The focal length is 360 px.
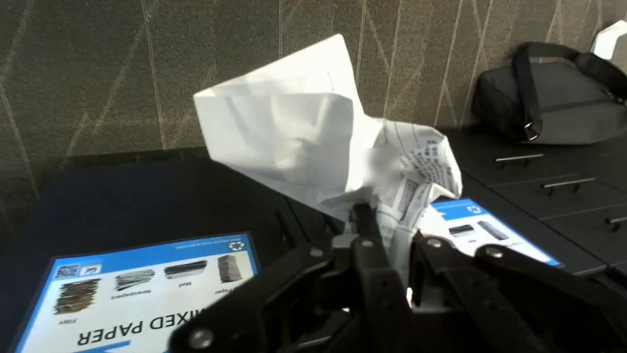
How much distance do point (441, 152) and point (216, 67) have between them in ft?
2.805

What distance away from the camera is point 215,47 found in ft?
2.896

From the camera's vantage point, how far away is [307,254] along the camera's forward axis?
118mm

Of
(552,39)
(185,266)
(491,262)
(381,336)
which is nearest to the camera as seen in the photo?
(381,336)

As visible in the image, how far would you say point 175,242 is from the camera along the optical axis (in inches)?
23.25

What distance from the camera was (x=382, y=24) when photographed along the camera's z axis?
3.136ft

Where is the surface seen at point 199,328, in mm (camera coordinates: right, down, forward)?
(-28, 36, 86)

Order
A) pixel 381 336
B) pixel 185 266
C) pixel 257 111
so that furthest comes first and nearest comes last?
pixel 185 266, pixel 257 111, pixel 381 336

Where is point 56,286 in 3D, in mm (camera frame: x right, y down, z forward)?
(-352, 146, 490)

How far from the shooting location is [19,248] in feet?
1.835

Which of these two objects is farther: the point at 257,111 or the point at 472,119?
the point at 472,119

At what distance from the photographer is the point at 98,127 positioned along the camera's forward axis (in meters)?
0.887

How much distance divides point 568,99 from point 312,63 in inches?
43.85

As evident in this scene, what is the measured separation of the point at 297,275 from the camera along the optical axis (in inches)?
4.22

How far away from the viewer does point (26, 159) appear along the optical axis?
0.867 m

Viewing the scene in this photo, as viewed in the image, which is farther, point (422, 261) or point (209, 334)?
point (422, 261)

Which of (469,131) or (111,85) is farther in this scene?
(469,131)

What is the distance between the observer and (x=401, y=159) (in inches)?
6.21

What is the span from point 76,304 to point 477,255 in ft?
1.684

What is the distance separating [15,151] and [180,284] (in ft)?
2.183

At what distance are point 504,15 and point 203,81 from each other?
0.877 m

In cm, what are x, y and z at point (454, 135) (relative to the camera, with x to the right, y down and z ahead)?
(44.0, -13.7, 113.3)

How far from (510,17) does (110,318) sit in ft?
3.994
